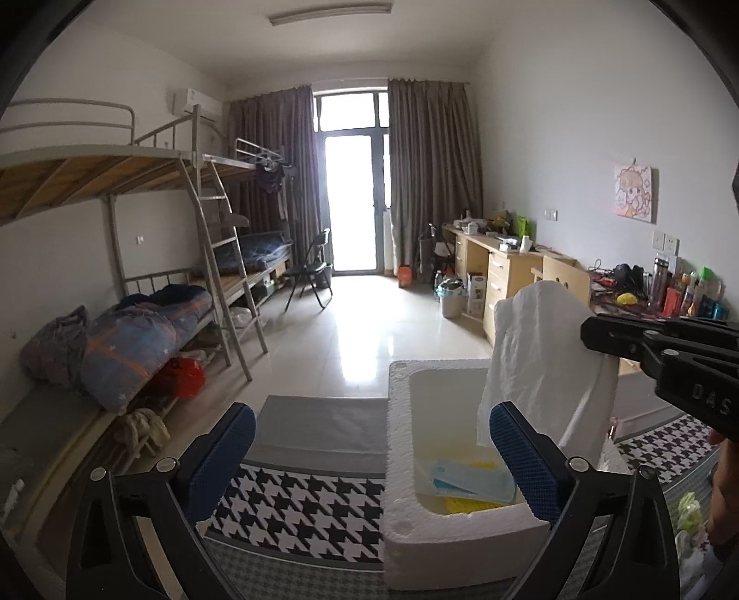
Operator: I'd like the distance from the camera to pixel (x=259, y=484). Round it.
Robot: The camera is 0.30 m from pixel (x=259, y=484).
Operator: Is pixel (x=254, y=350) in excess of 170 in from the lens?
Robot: Nope
